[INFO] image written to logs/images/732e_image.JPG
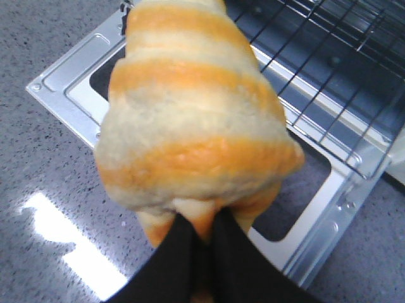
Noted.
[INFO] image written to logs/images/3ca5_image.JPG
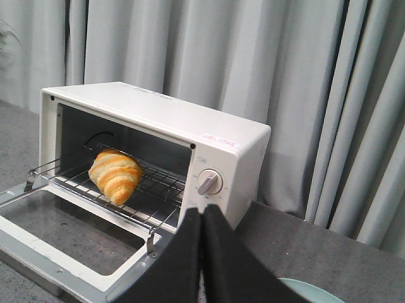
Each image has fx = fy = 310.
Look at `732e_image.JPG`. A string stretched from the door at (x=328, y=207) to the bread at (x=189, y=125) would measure 208 millimeters.
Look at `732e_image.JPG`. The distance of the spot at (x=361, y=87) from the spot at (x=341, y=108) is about 36 millimeters.
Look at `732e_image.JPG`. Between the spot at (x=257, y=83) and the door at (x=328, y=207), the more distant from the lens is the door at (x=328, y=207).
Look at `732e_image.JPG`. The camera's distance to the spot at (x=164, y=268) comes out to 74 millimeters.
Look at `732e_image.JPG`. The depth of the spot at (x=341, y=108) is 292 millimeters.
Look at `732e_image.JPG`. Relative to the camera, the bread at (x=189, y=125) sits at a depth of 91 millimeters.
